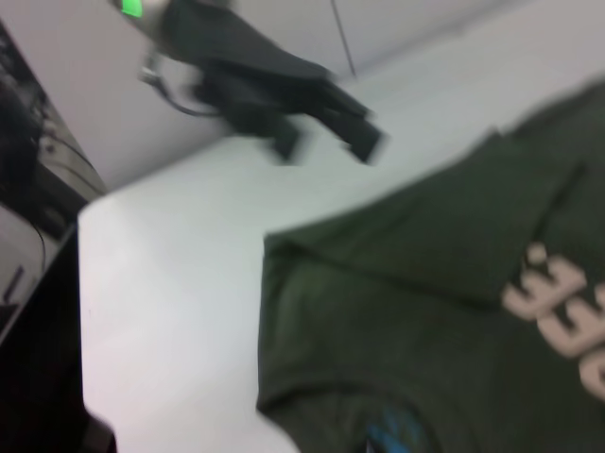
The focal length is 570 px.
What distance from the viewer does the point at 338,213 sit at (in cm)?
56.4

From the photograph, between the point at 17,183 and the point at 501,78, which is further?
the point at 17,183

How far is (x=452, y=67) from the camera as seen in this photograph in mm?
761

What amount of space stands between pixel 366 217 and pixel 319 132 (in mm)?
228

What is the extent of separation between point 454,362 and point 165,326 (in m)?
0.265

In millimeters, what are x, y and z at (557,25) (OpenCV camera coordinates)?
(326, -265, 757)

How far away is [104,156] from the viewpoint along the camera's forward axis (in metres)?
0.809

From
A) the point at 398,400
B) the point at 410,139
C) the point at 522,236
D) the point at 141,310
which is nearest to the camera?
the point at 398,400

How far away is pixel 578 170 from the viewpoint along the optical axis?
0.482 metres

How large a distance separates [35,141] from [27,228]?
0.392 meters

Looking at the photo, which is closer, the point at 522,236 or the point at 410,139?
the point at 522,236

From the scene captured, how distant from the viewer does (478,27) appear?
2.794ft

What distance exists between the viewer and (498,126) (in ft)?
1.952

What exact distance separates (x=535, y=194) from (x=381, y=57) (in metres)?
0.444

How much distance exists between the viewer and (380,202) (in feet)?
1.811

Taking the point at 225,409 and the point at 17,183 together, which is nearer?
the point at 225,409

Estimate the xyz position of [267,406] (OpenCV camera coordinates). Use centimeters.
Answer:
(-2.8, 12.3, 39.5)

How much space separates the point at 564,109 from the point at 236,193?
0.361 metres

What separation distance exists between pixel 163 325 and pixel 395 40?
0.554 meters

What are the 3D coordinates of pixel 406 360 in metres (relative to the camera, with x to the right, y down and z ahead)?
(0.065, 0.089, 0.383)

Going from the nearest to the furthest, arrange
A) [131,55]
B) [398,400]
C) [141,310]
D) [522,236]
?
[398,400], [522,236], [141,310], [131,55]

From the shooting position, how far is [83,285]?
62.1 cm

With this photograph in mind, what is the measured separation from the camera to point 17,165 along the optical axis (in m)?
1.612
